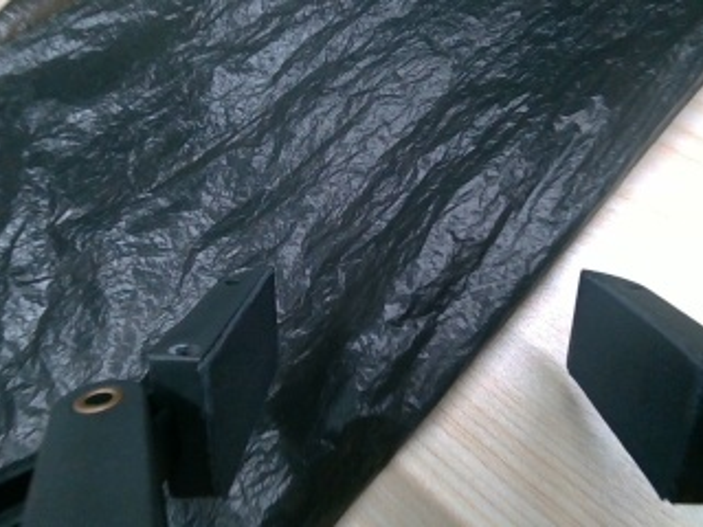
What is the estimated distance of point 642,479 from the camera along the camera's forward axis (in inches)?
4.43

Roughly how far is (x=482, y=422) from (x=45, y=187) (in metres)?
0.178

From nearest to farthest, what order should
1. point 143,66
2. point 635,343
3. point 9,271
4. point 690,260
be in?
point 635,343, point 690,260, point 9,271, point 143,66

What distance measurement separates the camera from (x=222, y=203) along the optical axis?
0.167 meters

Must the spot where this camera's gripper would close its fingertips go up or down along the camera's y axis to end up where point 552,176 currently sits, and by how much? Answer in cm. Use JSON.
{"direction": "up", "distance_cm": 3.4}

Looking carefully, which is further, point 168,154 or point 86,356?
point 168,154

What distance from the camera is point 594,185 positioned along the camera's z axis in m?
0.140

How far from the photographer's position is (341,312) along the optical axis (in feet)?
0.466

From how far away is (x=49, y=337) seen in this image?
152mm

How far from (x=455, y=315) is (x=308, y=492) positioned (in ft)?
0.207

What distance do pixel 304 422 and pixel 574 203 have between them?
101 mm

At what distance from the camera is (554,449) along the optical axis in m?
0.121

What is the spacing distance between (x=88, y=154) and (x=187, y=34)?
6.7cm

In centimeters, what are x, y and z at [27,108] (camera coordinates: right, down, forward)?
(-13.6, -6.5, 20.8)

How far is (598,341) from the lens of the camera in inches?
3.47

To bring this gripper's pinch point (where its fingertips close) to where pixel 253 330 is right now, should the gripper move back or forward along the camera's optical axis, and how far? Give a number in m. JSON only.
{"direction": "back", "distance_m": 0.025}

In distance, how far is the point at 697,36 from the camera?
0.155 meters

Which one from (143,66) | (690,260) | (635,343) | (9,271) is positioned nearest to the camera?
(635,343)

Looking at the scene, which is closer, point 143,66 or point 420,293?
point 420,293

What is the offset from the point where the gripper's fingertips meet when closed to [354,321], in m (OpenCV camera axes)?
(-0.014, 0.011, 0.029)

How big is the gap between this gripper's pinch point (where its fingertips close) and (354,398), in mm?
41

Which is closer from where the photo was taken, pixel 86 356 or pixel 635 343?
pixel 635 343

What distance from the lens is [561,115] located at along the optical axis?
6.09 inches

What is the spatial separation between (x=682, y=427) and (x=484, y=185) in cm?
9.5

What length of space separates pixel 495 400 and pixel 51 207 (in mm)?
169

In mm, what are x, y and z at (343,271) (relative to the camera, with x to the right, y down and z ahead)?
(-2, 2, 147)

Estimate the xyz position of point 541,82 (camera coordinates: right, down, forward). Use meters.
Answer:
(0.066, -0.063, 0.162)
